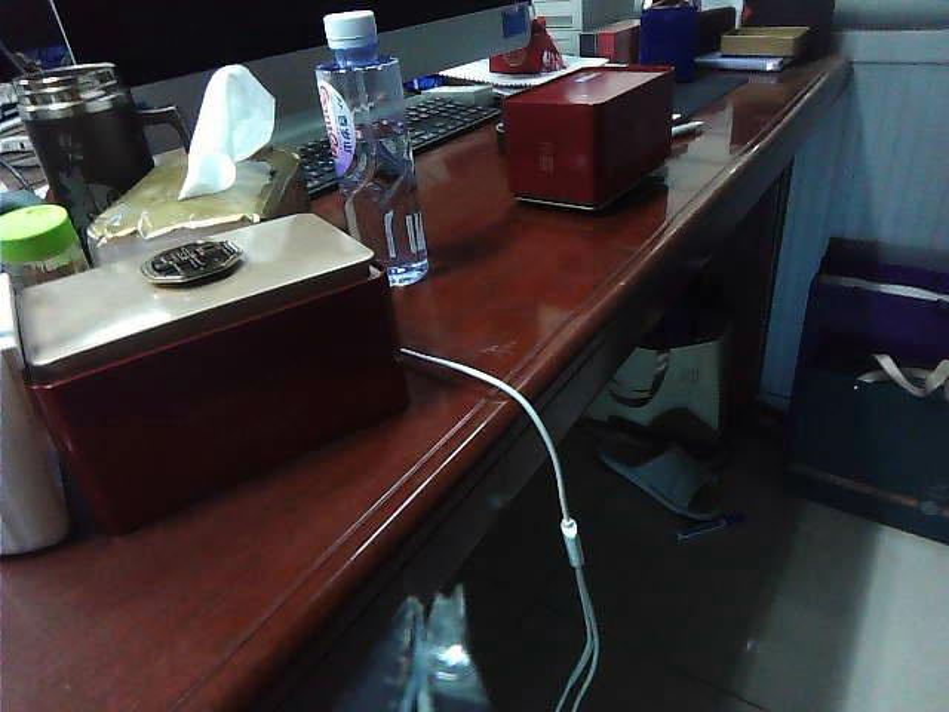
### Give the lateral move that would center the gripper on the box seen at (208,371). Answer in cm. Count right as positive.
-11.7

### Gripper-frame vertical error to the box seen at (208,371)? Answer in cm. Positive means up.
-8.2

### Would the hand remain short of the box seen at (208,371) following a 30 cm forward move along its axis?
No

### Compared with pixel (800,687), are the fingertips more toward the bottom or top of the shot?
Top

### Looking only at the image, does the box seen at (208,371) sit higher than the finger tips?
Yes

